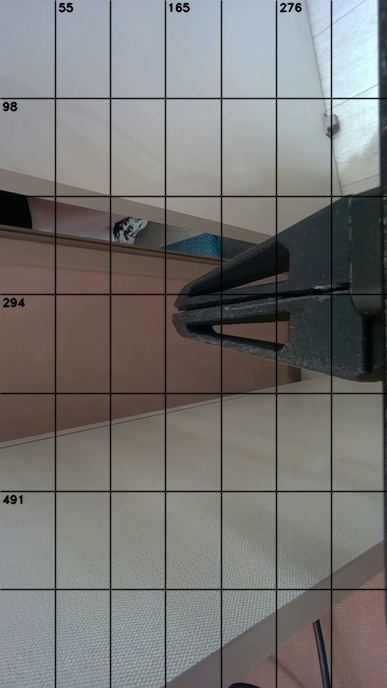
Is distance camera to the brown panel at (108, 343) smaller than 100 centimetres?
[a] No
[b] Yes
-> b
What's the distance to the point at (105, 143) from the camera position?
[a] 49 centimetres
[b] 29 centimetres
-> a
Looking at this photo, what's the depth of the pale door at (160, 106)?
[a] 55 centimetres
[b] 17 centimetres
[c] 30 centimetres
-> a
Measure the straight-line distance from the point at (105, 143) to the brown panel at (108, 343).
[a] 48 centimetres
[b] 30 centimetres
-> b
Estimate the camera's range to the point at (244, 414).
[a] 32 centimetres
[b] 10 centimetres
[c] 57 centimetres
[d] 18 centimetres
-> c
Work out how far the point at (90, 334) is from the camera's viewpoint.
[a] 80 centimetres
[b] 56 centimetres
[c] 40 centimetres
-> b
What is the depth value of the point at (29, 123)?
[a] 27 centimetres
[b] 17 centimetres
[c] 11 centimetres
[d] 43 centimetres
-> d
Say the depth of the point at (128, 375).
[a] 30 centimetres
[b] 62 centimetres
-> b
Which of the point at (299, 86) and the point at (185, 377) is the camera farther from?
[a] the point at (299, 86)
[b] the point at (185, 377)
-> a
